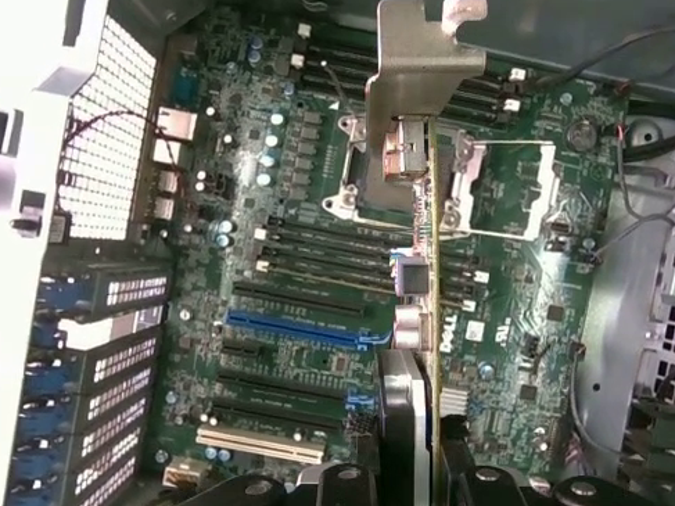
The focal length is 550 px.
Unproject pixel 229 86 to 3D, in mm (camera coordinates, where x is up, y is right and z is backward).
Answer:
(112, -72, -378)

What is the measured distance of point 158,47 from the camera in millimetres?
341

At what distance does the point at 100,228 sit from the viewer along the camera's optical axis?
1.018 feet

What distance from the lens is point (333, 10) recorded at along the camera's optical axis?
0.361 metres

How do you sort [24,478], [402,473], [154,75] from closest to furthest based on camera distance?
1. [402,473]
2. [24,478]
3. [154,75]

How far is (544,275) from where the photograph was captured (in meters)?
0.368

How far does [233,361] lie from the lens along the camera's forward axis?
0.378 meters

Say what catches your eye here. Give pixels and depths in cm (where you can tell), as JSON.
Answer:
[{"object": "CPU socket", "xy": [496, 187], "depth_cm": 37.0}, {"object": "motherboard", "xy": [297, 197], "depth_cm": 37.3}, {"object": "gpu", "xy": [413, 293]}]

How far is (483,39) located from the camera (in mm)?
350

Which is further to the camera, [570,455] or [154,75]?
[570,455]

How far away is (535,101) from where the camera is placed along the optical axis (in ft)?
1.209

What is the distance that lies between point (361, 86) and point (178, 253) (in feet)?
0.549

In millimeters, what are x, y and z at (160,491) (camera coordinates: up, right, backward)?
(-160, -118, -367)

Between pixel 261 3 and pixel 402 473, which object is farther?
pixel 261 3

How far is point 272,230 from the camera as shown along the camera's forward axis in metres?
0.366

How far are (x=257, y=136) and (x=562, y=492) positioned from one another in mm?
317

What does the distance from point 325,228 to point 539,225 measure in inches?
5.51

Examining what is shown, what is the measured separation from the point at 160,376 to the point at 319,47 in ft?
0.815
